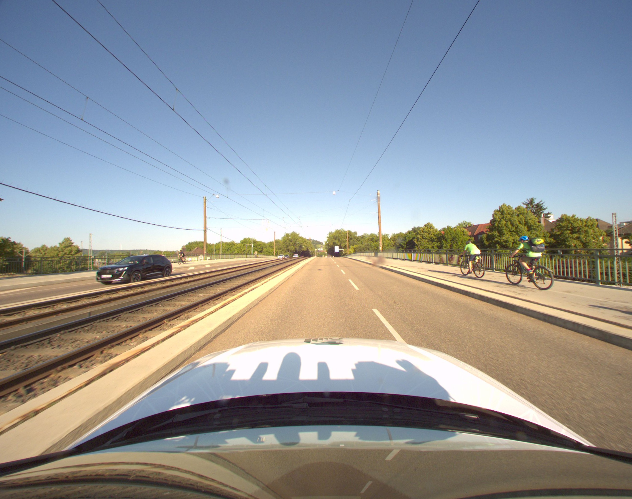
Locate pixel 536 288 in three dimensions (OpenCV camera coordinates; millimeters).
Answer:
(6732, 1245, 7357)

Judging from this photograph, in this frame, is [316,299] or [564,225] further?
[564,225]

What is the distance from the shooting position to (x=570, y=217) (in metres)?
53.0

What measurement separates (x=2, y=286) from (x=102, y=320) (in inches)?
504

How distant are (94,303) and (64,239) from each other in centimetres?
10710

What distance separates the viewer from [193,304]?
6087 millimetres

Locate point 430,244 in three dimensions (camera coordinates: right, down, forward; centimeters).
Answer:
(2954, -98, 6332)

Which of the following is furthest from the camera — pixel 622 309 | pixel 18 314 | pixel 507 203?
pixel 507 203

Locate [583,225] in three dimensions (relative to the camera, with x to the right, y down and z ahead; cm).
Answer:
(5760, -496, 5186)

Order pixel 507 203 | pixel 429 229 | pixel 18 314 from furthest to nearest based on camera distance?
pixel 429 229 → pixel 507 203 → pixel 18 314

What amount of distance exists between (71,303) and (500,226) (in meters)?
73.3

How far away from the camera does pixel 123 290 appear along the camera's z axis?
363 inches

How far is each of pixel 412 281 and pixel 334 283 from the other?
352 cm

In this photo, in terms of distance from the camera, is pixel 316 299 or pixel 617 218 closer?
pixel 316 299

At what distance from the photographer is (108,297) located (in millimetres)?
8084

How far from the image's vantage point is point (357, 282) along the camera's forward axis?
10.6m

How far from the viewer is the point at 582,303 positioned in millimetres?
5399

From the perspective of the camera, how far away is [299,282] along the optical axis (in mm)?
11087

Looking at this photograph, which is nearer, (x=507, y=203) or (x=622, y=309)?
(x=622, y=309)

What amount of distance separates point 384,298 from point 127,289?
32.6 feet

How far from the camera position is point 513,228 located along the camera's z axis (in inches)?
2250

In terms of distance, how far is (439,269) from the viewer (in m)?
14.1

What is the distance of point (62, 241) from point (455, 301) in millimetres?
114070
